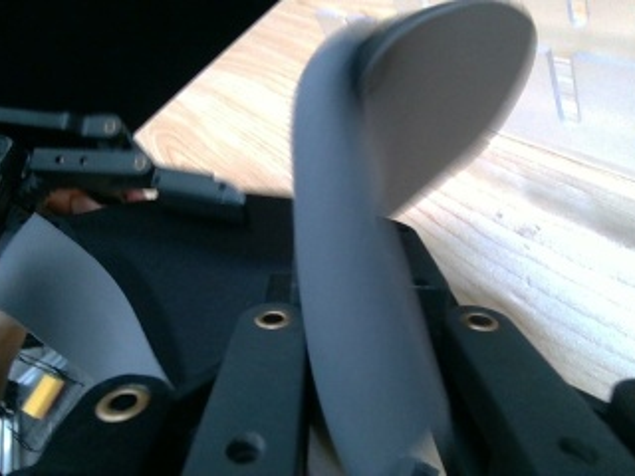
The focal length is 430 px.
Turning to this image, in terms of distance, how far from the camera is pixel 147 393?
6.2 cm

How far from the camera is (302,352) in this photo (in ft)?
0.23

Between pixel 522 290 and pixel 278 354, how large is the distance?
0.541ft

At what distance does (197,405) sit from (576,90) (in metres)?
0.20

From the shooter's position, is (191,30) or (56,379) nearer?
(191,30)

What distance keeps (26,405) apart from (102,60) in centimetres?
99.9

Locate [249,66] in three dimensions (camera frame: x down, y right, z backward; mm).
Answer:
(-184, -73, -462)

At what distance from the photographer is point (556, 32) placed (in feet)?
0.87

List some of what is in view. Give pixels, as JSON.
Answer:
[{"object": "grey strap", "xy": [348, 268]}]

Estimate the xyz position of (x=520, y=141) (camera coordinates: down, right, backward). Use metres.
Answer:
(-0.055, 0.115, -0.244)

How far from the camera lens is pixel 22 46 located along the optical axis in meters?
0.54

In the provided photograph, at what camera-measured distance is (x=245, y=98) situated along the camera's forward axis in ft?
1.41

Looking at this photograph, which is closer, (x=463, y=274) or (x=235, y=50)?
(x=463, y=274)

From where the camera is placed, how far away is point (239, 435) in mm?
53

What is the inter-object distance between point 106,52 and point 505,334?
67.1 cm

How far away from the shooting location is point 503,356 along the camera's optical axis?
0.07m

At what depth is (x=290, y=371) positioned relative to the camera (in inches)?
2.55

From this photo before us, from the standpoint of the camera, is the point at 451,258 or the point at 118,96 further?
the point at 118,96
